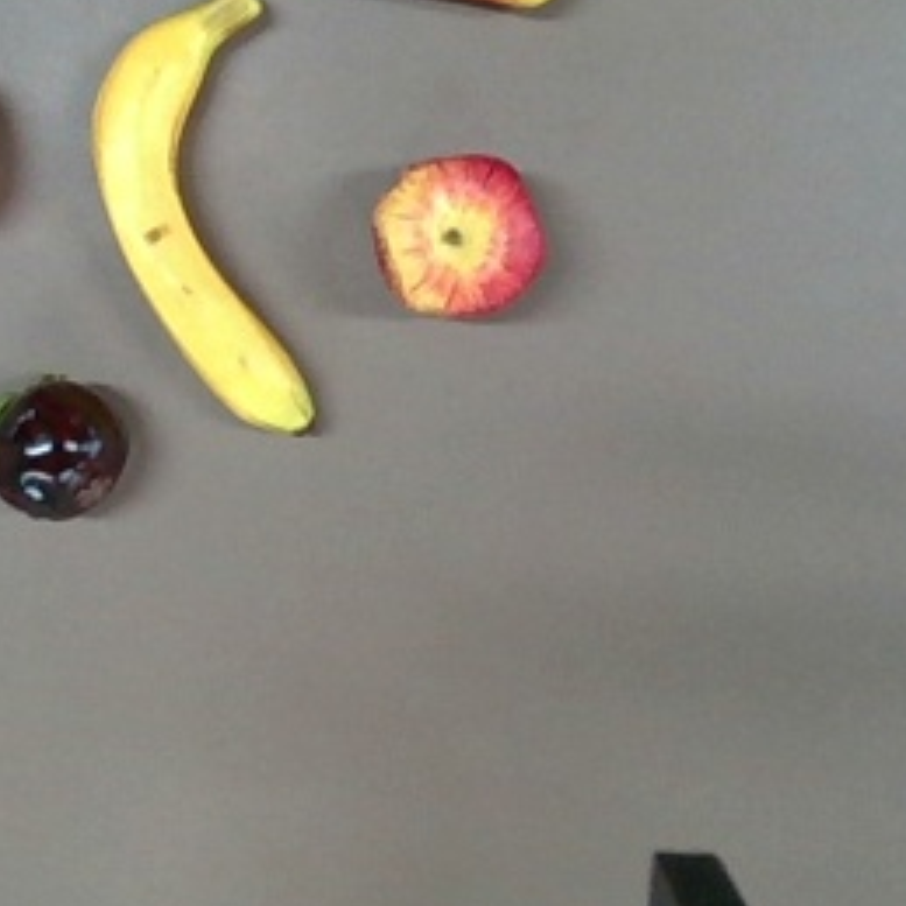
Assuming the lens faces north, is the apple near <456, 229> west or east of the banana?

East

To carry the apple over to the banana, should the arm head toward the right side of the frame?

No

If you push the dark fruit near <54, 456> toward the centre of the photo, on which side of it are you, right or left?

Left

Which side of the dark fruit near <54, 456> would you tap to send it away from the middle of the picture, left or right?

Right

